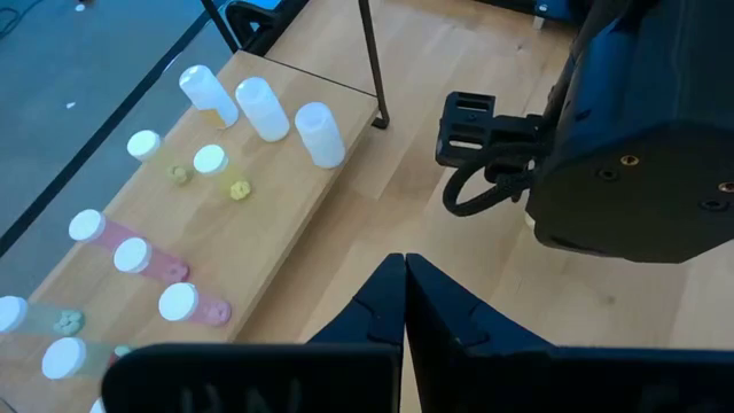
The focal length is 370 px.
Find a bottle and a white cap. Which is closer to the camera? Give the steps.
Bottle: at (202, 87), depth ≈ 34.8 cm
White cap: at (64, 356), depth ≈ 25.5 cm
Comparison: 25.5 < 34.8
Closer: white cap
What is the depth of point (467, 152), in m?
0.240
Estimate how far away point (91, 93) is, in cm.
174.8
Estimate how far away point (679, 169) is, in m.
0.100
